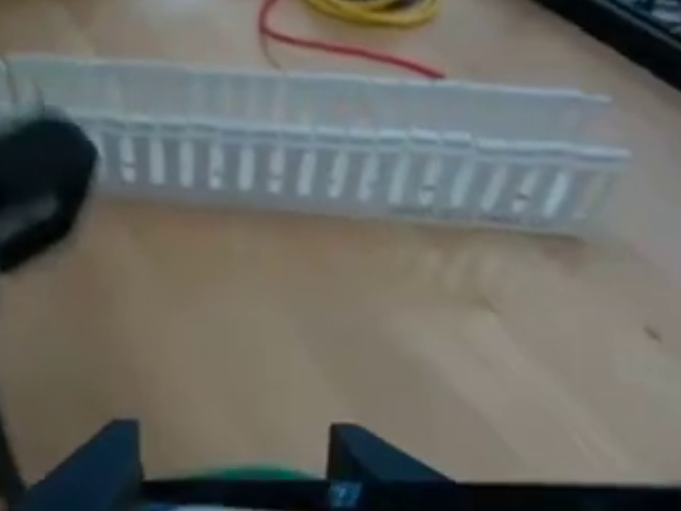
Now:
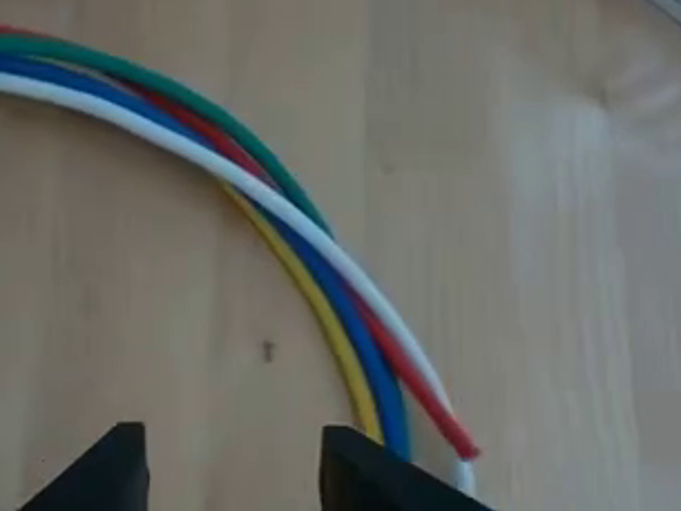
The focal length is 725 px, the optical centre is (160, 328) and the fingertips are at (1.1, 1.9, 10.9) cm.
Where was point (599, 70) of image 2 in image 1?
[464, 285]
